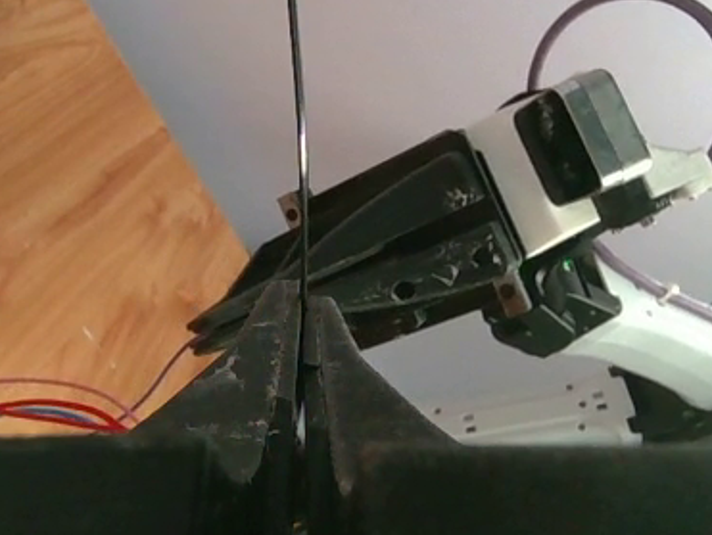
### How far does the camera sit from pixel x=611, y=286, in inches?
approx. 18.0 inches

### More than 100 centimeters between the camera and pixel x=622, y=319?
no

